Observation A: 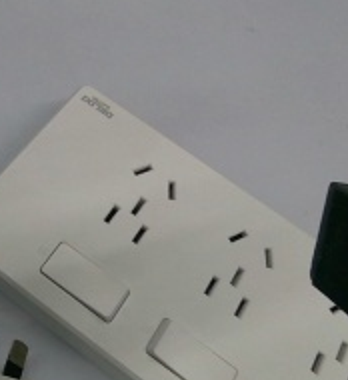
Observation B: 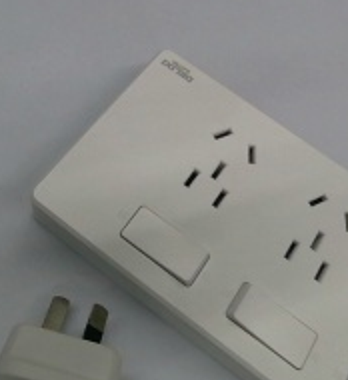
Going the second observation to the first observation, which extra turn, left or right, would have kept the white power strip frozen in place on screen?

left

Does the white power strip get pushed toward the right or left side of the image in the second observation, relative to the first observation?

right

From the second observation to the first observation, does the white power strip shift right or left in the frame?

left

